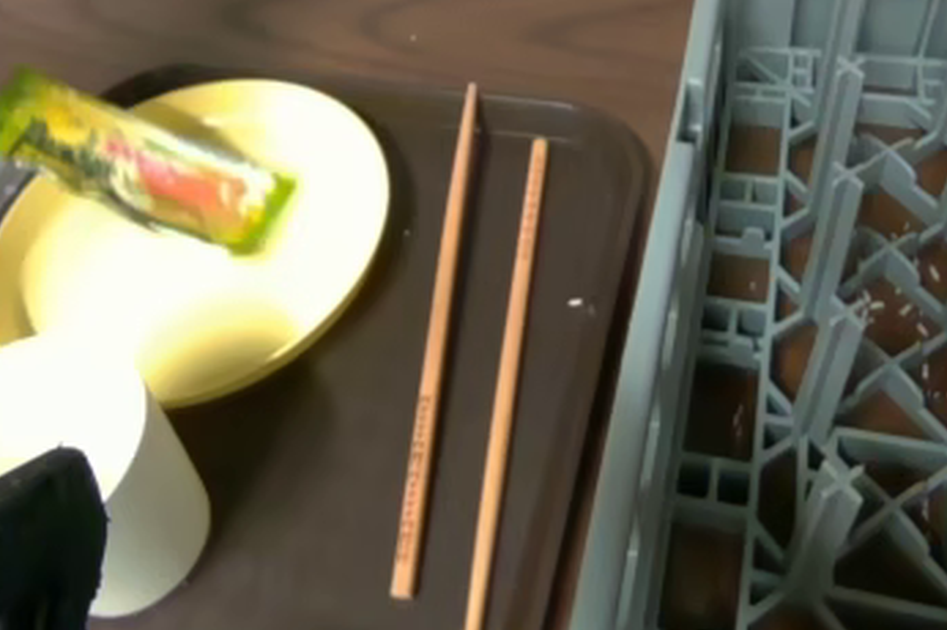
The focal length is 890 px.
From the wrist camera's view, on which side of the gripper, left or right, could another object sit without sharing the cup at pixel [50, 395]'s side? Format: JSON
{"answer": "right"}
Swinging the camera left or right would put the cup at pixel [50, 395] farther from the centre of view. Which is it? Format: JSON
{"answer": "right"}
